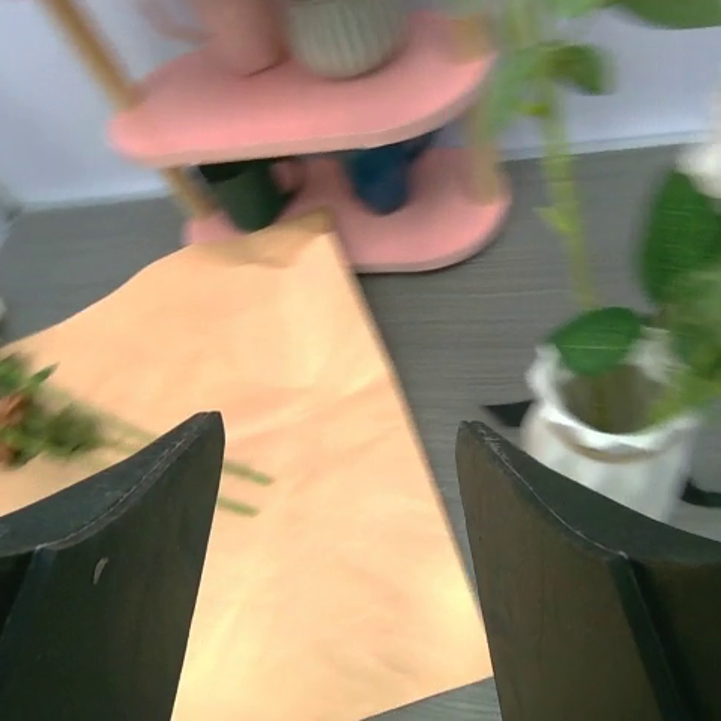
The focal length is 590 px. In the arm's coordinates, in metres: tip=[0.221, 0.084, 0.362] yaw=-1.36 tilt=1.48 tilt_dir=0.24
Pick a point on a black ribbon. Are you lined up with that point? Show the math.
Black ribbon: at (511, 413)
Spot straight below the gripper: (483, 644)
Offset right in the picture ≈ 0.047 m
Offset up in the picture ≈ 0.184 m
Picture right, in the arm's axes = (cos(yaw), sin(yaw)) = (cos(-1.36), sin(-1.36)) = (0.209, -0.978)
Picture up, in the arm's axes = (-sin(yaw), cos(yaw)) = (0.978, 0.209)
Move = offset right × picture right + offset up × picture up = 0.047 × (0.209, -0.978) + 0.184 × (0.978, 0.209) = (0.190, -0.008) m
Goal = tip + move = (0.221, 0.084) + (0.190, -0.008) = (0.411, 0.076) m
Length of the move = √(0.190² + (-0.008)²) = 0.190 m
Lined up (within 0.02 m)? 0.190 ≥ 0.02, so no
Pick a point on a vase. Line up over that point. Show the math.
Vase: at (340, 38)
Spot straight below the gripper: (483, 644)
Offset right in the picture ≈ -0.038 m
Offset up in the picture ≈ 0.420 m
Picture right, in the arm's axes = (cos(yaw), sin(yaw)) = (cos(-1.36), sin(-1.36)) = (0.209, -0.978)
Picture up, in the arm's axes = (-sin(yaw), cos(yaw)) = (0.978, 0.209)
Move = offset right × picture right + offset up × picture up = -0.038 × (0.209, -0.978) + 0.420 × (0.978, 0.209) = (0.403, 0.125) m
Goal = tip + move = (0.221, 0.084) + (0.403, 0.125) = (0.624, 0.209) m
Length of the move = √(0.403² + 0.125²) = 0.422 m
Already lined up (within 0.02 m)? 0.422 ≥ 0.02, so no
